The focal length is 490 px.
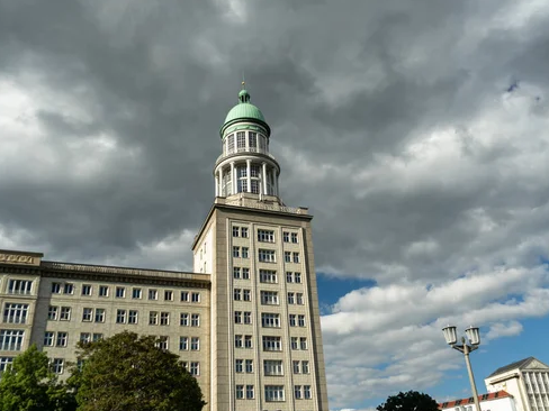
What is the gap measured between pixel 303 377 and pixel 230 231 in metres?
21.4

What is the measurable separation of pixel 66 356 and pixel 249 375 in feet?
69.2

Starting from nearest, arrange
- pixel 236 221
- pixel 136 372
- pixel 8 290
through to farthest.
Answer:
pixel 136 372 → pixel 8 290 → pixel 236 221

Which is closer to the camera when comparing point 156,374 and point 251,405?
point 156,374

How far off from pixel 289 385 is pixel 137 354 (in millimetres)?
27199

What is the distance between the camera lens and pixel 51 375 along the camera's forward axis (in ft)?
144

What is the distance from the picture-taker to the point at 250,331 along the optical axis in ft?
205

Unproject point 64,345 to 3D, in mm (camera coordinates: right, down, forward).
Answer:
(-24088, 16103, 57099)

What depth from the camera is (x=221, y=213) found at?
6832 cm

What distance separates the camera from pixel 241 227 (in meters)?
68.9

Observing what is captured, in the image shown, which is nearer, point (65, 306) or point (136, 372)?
point (136, 372)

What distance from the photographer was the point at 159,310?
2502 inches

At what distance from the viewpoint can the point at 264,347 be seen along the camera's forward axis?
6232 cm

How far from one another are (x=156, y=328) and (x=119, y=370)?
2465 cm

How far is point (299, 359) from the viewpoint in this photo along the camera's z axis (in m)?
63.2

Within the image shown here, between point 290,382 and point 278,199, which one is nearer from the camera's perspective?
point 290,382

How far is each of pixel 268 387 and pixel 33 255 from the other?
32.7 meters

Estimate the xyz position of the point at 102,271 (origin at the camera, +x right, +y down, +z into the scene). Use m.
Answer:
(-21.61, 8.31, 62.61)

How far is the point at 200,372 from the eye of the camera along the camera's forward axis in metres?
61.5

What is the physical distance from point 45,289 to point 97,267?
633 centimetres

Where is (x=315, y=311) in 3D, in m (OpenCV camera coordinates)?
(5.64, 14.62, 67.50)

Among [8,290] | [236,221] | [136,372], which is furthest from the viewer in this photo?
[236,221]

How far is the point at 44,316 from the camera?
57.8 metres
